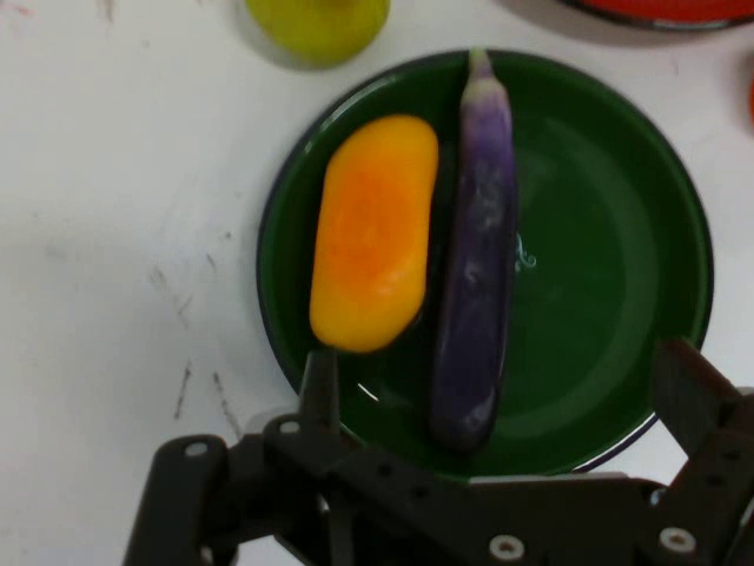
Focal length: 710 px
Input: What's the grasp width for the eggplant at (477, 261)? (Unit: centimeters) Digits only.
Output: 3.0
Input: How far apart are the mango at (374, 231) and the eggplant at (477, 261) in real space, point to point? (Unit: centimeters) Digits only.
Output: 5.1
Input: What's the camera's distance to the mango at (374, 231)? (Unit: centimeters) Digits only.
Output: 33.4
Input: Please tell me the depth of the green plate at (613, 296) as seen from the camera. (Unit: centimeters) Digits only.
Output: 36.7
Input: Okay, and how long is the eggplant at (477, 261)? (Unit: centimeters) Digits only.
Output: 17.9
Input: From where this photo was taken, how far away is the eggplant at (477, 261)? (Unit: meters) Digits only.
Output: 0.335
